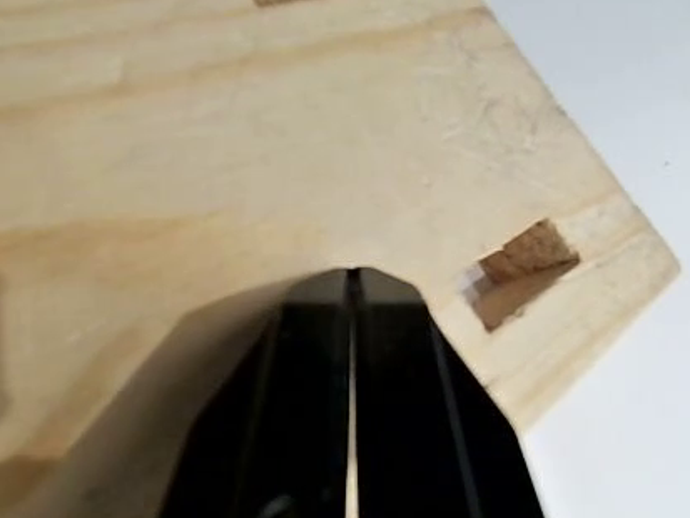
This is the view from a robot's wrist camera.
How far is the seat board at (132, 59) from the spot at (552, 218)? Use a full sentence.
Measured point to point, the seat board at (132, 59) and the spot at (552, 218) are 0.11 m apart.
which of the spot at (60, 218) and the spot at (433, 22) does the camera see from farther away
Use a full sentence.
Between the spot at (60, 218) and the spot at (433, 22), the object deeper in the scene is the spot at (433, 22).
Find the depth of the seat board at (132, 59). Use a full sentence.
The seat board at (132, 59) lies at roughly 0.11 m from the camera.
